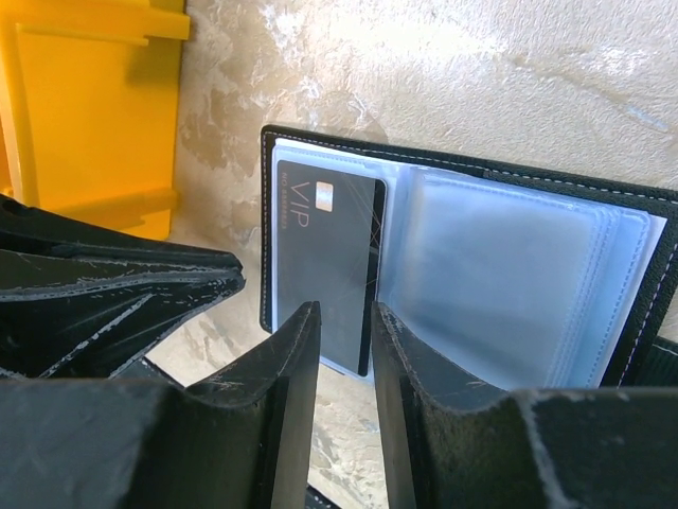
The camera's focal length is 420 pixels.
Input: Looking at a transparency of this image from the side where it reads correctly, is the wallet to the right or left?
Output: right
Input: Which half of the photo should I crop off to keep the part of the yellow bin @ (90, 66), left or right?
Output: right
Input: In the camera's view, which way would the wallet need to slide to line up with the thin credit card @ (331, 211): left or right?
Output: left
